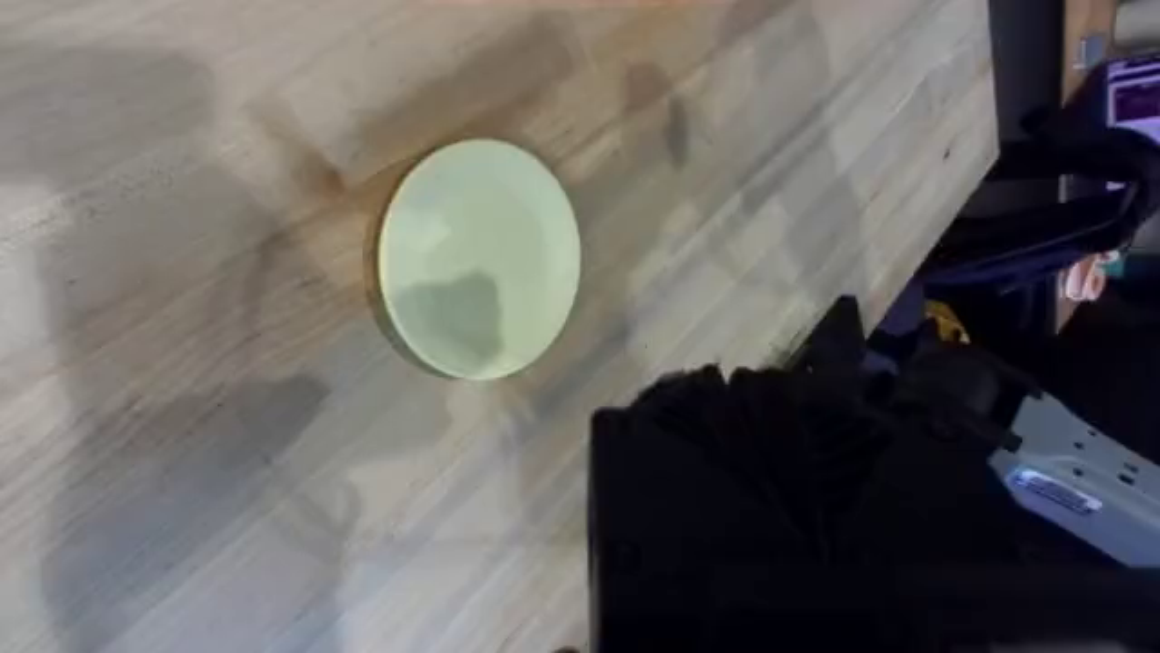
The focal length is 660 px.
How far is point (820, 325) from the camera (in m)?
0.556
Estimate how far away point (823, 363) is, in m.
0.544
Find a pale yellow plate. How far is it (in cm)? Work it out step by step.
Location: (481, 236)
Edge pixels: (479, 140), (479, 378)
Span in pixels = 378 − 140 = 238 px
True span ≈ 11.4 cm
Depth = focal length × true span / span in pixels = 660 × 11.4 / 238 = 31.6 cm
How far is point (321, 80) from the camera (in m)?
0.263
